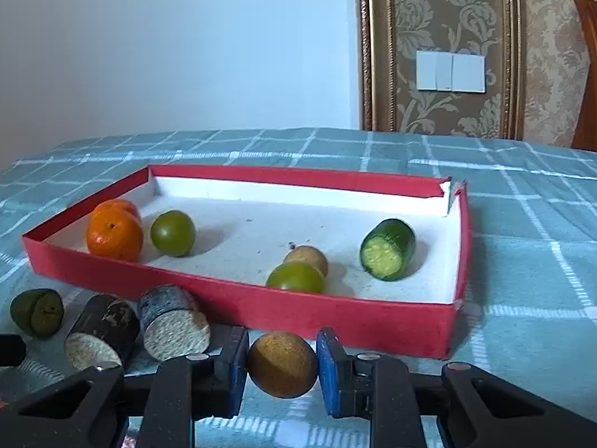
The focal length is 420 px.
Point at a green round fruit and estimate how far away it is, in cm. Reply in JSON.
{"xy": [173, 232], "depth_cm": 29.3}
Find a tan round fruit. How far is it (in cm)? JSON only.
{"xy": [281, 363], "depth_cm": 12.4}
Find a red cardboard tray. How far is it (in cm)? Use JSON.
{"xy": [247, 212], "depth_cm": 37.3}
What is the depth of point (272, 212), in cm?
37.0
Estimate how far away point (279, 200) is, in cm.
38.8
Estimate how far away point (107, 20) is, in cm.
83.2
